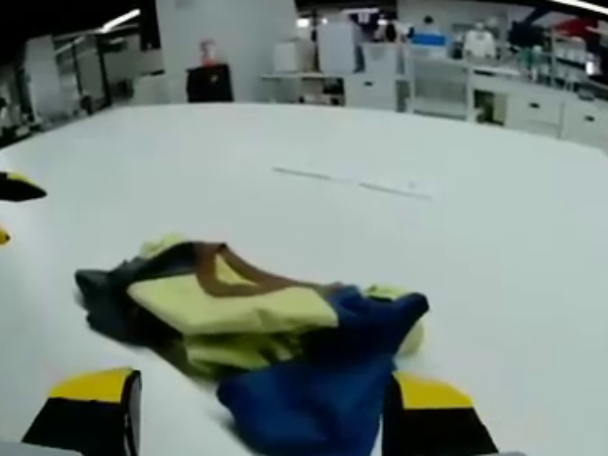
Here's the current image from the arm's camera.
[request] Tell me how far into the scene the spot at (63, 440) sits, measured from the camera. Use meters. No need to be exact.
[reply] It's 0.06 meters away.
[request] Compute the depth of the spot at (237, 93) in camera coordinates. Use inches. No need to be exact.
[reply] 113 inches from the camera.
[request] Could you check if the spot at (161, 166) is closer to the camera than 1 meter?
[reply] Yes.
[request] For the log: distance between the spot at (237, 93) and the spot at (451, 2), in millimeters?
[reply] I'd say 4484 millimeters.
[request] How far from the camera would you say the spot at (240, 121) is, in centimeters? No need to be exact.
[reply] 101 centimeters, roughly.
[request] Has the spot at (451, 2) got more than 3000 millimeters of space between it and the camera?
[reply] Yes.
